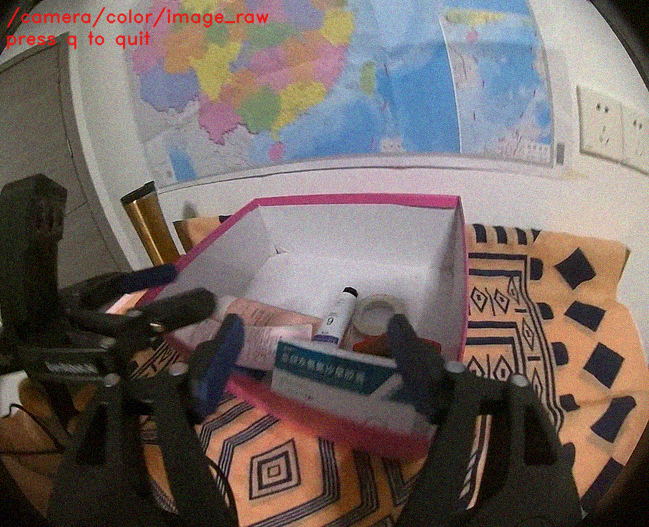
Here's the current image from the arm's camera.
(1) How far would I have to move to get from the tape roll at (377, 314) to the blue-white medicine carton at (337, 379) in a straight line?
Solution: 0.125m.
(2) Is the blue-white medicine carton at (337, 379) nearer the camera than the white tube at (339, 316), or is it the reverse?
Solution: The blue-white medicine carton.
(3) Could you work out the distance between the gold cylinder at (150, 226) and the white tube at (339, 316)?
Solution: 0.421m.
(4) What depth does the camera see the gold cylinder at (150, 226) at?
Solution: 0.429m.
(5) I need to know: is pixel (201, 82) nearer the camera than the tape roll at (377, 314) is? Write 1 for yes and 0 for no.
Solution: 0
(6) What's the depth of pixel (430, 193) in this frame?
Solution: 0.297m.
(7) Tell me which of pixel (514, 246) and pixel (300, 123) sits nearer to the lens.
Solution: Pixel (514, 246).
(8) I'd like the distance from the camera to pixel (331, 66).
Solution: 0.257m.
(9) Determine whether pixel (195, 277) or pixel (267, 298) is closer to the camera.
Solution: Pixel (195, 277).
